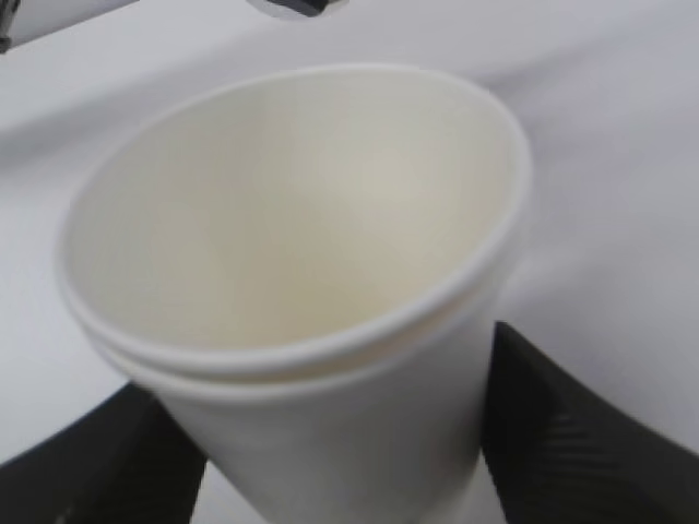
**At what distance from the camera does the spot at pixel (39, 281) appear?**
27.3 cm

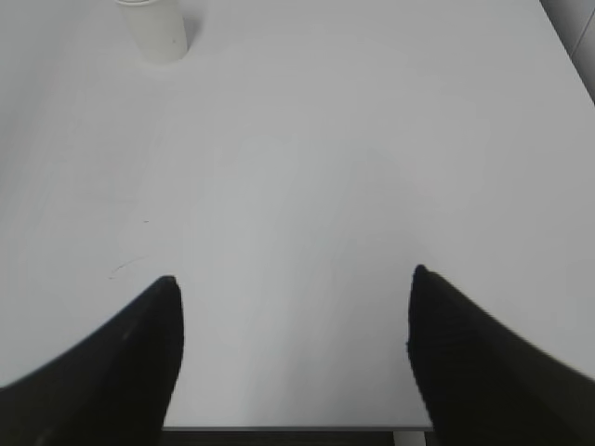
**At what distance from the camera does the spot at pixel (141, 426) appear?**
8.9 cm

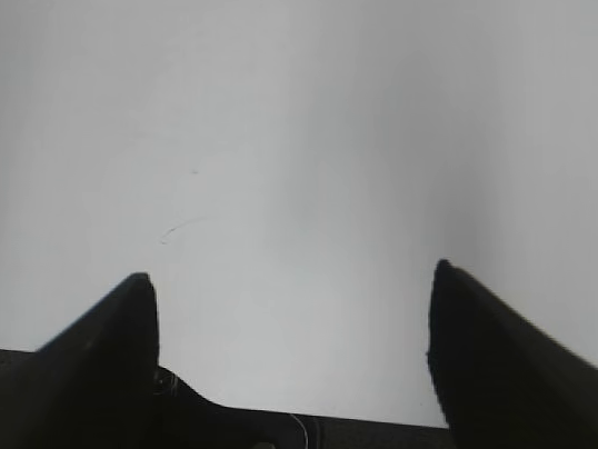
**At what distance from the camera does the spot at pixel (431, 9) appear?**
41.8 cm

